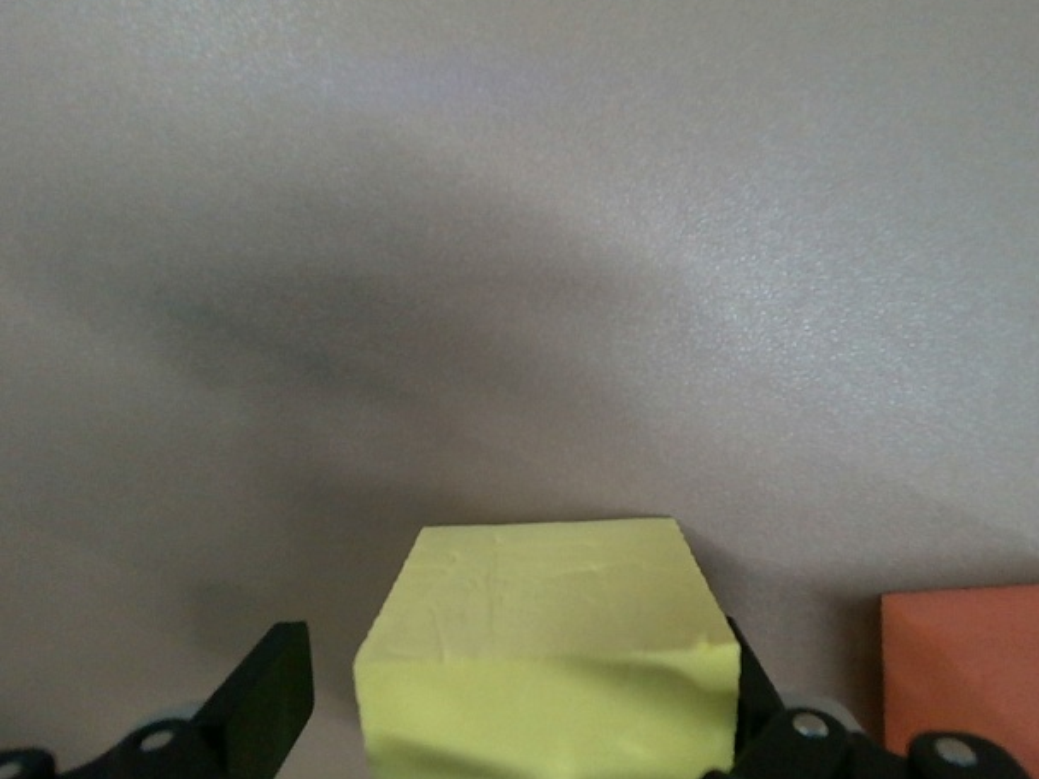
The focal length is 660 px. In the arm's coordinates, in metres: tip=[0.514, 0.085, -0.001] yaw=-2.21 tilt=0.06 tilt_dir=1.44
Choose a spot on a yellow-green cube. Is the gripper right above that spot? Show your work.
Yellow-green cube: at (539, 609)
Going straight down, the gripper lands at: (507, 627)
Offset right in the picture ≈ 0.011 m
Offset up in the picture ≈ 0.024 m
Picture right, in the arm's axes = (cos(yaw), sin(yaw)) = (cos(-2.21), sin(-2.21)) = (-0.597, -0.803)
Picture up, in the arm's axes = (-sin(yaw), cos(yaw)) = (0.803, -0.597)
Move = offset right × picture right + offset up × picture up = 0.011 × (-0.597, -0.803) + 0.024 × (0.803, -0.597) = (0.013, -0.023) m
Target = tip + move = (0.514, 0.085) + (0.013, -0.023) = (0.527, 0.062) m
Distance to move = √(0.013² + (-0.023)²) = 0.026 m
Lined up (within 0.02 m)? 0.026 ≥ 0.02, so no
